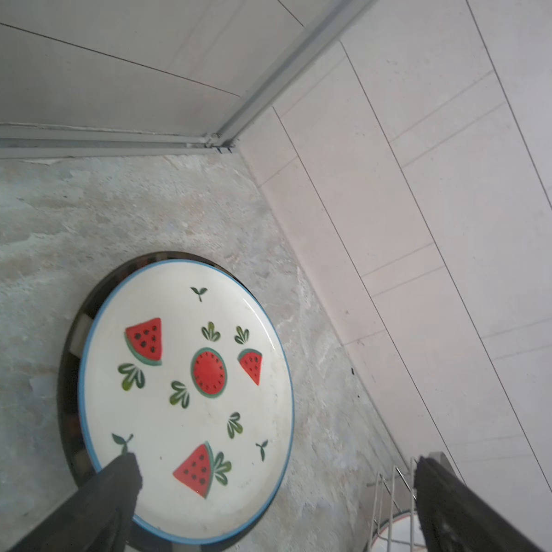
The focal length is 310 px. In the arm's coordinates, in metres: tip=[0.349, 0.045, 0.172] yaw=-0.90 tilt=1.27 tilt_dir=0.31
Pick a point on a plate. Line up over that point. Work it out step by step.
Plate: pixel (186, 384)
Where the gripper would land: (59, 506)
Gap right in the picture ≈ 0.057 m
Gap up in the picture ≈ 0.080 m
Picture right, in the arm's axes = (cos(yaw), sin(yaw)) = (cos(-0.90), sin(-0.90)) = (0.622, -0.783)
Picture up, in the arm's axes = (-sin(yaw), cos(yaw)) = (0.783, 0.622)
Move = gap right * picture right + gap up * picture up = 0.057 * (0.622, -0.783) + 0.080 * (0.783, 0.622) = (0.098, 0.005) m
New position = tip + move = (0.349, 0.045) + (0.098, 0.005) = (0.447, 0.050) m
Length of the move = sqrt(0.098^2 + 0.005^2) = 0.098 m
Lined up already (within 0.02 m)? 0.098 >= 0.02, so no
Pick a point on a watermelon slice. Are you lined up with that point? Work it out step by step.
Watermelon slice: pixel (142, 334)
Where the gripper would land: (59, 506)
Gap right in the picture ≈ 0.011 m
Gap up in the picture ≈ 0.102 m
Picture right, in the arm's axes = (cos(yaw), sin(yaw)) = (cos(-0.90), sin(-0.90)) = (0.622, -0.783)
Picture up, in the arm's axes = (-sin(yaw), cos(yaw)) = (0.783, 0.622)
Move = gap right * picture right + gap up * picture up = 0.011 * (0.622, -0.783) + 0.102 * (0.783, 0.622) = (0.087, 0.055) m
New position = tip + move = (0.349, 0.045) + (0.087, 0.055) = (0.436, 0.100) m
Length of the move = sqrt(0.087^2 + 0.055^2) = 0.103 m
Lined up (within 0.02 m)? 0.103 >= 0.02, so no
